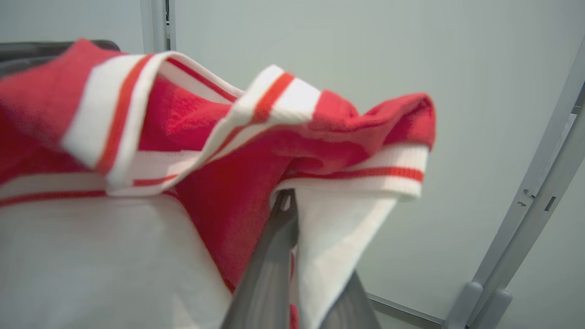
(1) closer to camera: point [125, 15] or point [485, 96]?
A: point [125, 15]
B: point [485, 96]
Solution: B
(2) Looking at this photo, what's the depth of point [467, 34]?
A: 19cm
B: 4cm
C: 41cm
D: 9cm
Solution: C
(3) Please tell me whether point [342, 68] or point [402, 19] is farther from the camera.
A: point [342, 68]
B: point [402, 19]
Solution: A
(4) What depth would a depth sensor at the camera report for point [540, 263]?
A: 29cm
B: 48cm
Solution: B
